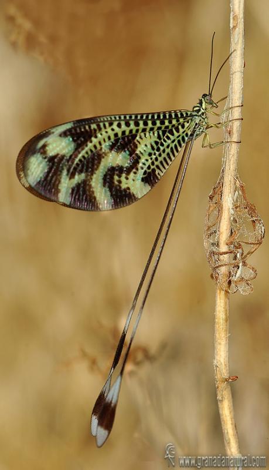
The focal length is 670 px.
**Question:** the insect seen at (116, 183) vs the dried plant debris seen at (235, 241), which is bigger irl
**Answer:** the insect

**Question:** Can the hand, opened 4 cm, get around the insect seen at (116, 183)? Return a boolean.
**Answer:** true

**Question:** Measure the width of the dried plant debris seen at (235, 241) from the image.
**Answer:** 0.9 cm

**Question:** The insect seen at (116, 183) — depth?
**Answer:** 10.5 cm

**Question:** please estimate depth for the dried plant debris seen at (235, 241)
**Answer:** 10.0 cm

